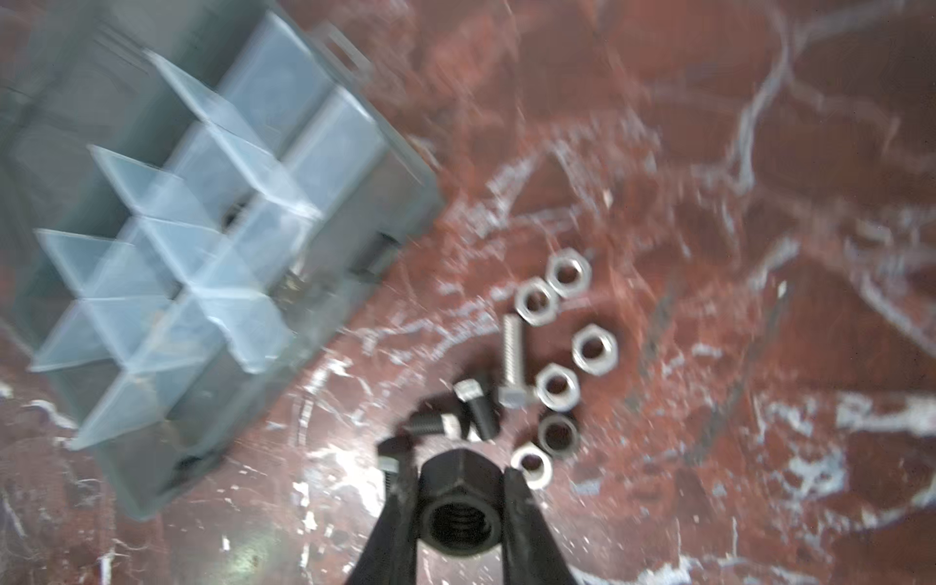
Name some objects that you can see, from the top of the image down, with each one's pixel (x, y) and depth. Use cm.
1. plastic compartment box: [285, 199]; 19.8 cm
2. silver hex nut: [568, 273]; 20.4 cm
3. silver hex nut: [536, 302]; 20.9 cm
4. silver hex nut: [595, 351]; 20.1 cm
5. silver hex nut: [557, 387]; 20.6 cm
6. black bolt: [471, 391]; 19.6 cm
7. silver bolt: [514, 392]; 19.1 cm
8. silver hex nut: [536, 466]; 20.6 cm

